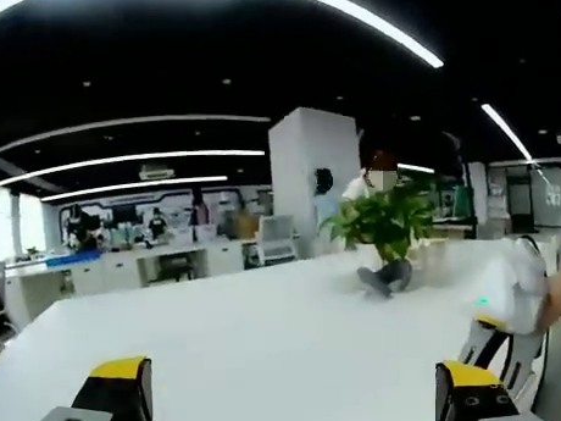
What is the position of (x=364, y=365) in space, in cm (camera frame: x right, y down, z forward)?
(13.0, 24.3, 33.8)

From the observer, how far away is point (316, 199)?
3197 mm

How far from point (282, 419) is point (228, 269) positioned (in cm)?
264.2

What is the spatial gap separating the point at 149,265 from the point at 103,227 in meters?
1.935

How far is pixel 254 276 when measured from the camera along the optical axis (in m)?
1.050

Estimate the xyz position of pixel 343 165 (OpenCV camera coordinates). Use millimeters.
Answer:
(849, -626, 3421)

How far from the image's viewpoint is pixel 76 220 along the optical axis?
2.689 m

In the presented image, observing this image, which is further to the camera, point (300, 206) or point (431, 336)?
point (300, 206)

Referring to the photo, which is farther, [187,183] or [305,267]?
[187,183]

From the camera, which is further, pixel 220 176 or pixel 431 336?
pixel 220 176

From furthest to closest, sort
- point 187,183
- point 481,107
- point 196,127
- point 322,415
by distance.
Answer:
point 187,183
point 196,127
point 481,107
point 322,415

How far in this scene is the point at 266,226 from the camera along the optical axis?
113.06 inches

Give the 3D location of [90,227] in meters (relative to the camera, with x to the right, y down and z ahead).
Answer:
(-2.731, 0.166, 2.965)

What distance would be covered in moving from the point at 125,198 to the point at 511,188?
7.747m

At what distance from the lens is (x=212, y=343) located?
467 mm

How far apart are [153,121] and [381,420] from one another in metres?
3.866

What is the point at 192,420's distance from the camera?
0.776ft

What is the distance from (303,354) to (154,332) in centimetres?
37.2

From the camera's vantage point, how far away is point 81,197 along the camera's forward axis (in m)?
4.052

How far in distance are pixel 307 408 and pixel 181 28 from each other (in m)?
2.401

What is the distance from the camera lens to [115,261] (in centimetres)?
219.5

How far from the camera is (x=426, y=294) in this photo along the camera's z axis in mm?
589

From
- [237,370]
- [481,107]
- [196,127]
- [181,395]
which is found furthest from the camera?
[196,127]
